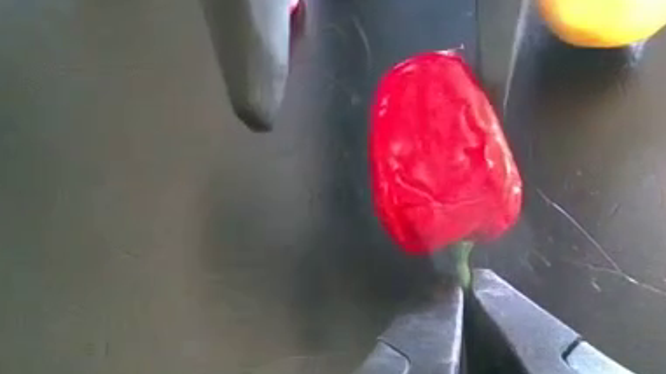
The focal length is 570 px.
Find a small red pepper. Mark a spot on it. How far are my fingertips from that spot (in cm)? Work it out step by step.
Where the fingertips would meet: pixel (470, 295), depth ≈ 10.9 cm
Small red pepper: pixel (446, 151), depth ≈ 10.4 cm
Forward = object depth - fingertip depth = 10.4 - 10.9 = -0.5 cm
Right of the fingertips ≈ -0.5 cm
Down from the fingertips ≈ -2.7 cm
Total distance = √(forward² + right² + down²) = √((-0.5)² + (-0.5)² + (-2.7)²) = 2.8 cm
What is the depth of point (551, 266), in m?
0.197
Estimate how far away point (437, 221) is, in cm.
10.5
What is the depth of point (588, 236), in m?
0.204
